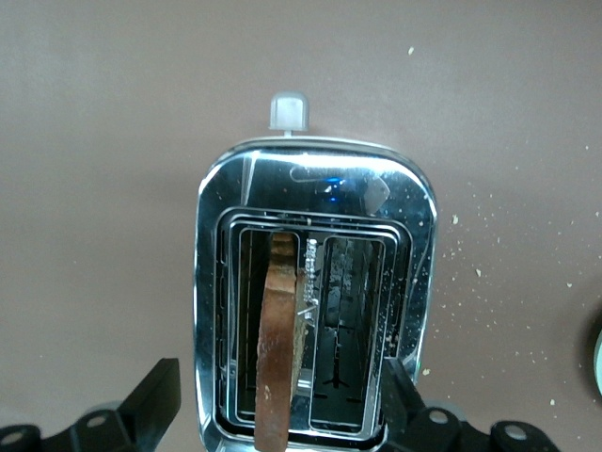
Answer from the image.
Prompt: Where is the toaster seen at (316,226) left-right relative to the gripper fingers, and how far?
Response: 18 mm right

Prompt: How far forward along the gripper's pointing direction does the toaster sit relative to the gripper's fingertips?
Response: 59 mm

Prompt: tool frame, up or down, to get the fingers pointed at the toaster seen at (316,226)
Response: up

